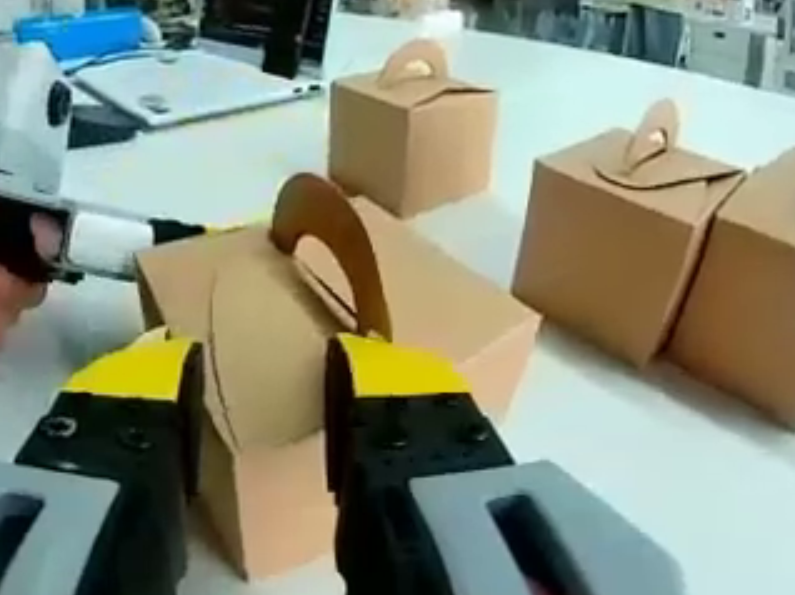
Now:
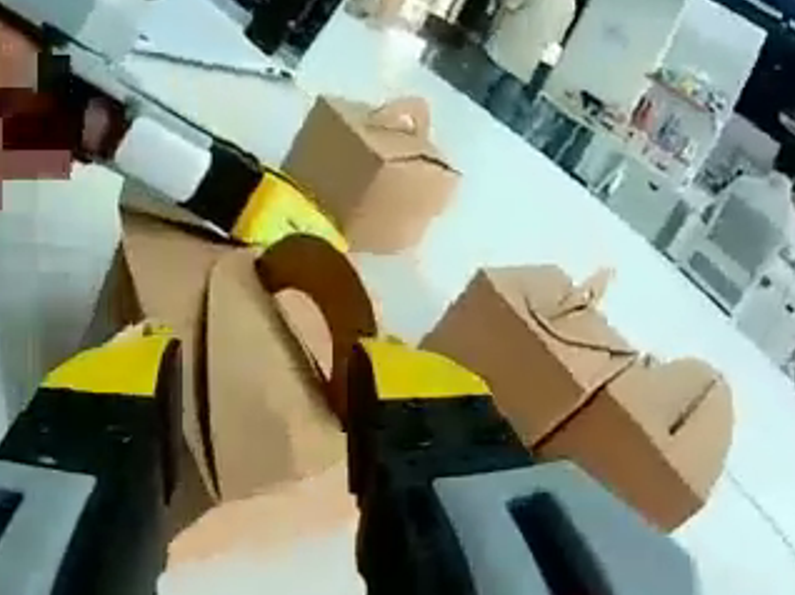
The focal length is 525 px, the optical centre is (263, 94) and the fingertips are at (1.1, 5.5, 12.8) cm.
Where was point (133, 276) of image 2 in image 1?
[152, 288]
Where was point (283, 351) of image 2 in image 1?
[308, 314]
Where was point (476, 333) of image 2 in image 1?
[557, 224]
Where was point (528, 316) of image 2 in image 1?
[600, 180]
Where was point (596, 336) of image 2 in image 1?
[683, 170]
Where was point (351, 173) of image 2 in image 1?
[389, 141]
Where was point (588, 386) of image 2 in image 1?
[697, 220]
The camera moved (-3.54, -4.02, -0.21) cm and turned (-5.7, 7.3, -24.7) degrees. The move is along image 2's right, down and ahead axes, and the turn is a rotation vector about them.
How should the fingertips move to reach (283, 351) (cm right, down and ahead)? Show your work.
Same point in image 1: (308, 314)
Lens distortion: too large to triangulate
Depth by eye: about 14.6 cm
Right of the camera: about 0.6 cm
Down from the camera: about 7.8 cm
From the fingertips = (right, down, depth) - fingertips = (0.6, 7.8, 14.6) - (1.1, 5.5, 12.8) = (-0.5, 2.3, 1.8) cm
Between the fingers? no
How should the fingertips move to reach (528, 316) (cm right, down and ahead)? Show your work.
Same point in image 1: (600, 180)
Lens distortion: too large to triangulate
Depth by eye: about 23.4 cm
Right of the camera: about 14.0 cm
Down from the camera: about 11.7 cm
From the fingertips = (right, down, depth) - fingertips = (14.0, 11.7, 23.4) - (1.1, 5.5, 12.8) = (12.9, 6.2, 10.6) cm
Between the fingers? no
